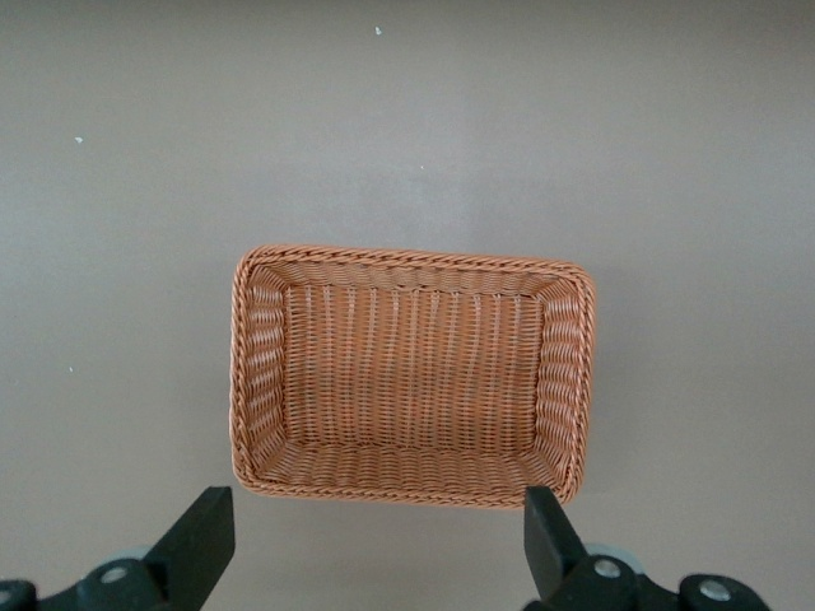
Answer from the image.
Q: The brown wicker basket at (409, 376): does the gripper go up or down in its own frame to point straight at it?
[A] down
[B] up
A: A
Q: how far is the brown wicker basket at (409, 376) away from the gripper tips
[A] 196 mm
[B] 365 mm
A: B
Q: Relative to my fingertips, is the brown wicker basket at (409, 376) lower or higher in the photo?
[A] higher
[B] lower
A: A
